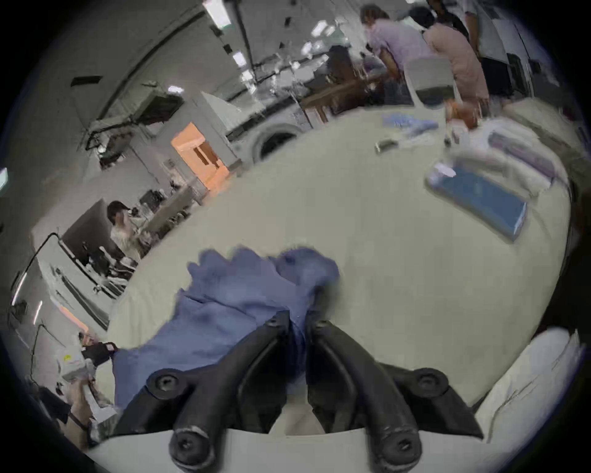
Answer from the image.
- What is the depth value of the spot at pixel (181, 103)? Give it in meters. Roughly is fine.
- About 3.84m.
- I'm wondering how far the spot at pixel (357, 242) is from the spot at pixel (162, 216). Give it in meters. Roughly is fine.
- About 1.43m.
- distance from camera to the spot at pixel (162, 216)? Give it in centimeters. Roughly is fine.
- About 109cm.
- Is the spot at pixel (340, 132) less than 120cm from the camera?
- Yes.
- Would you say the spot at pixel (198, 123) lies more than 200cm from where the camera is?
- Yes.
